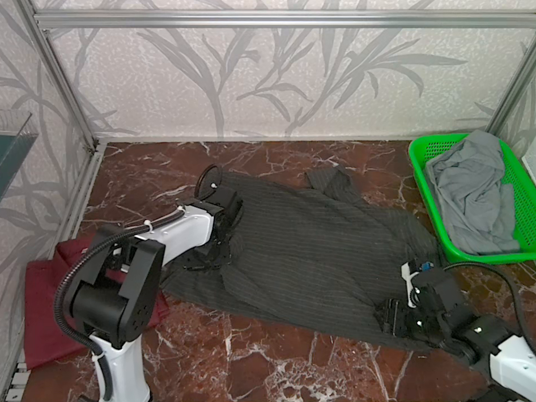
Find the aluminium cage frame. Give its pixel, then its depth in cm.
(43, 22), 96.4 cm
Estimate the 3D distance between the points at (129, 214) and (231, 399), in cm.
52.3
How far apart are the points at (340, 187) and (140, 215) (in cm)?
53.6
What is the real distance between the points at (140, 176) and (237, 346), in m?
0.553
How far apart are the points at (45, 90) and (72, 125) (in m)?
0.153
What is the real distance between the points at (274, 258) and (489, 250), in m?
0.507
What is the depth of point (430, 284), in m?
0.671
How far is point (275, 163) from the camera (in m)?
1.198
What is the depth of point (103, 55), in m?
1.067
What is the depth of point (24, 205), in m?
0.973
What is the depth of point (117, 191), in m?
1.131
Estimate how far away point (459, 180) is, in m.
1.110
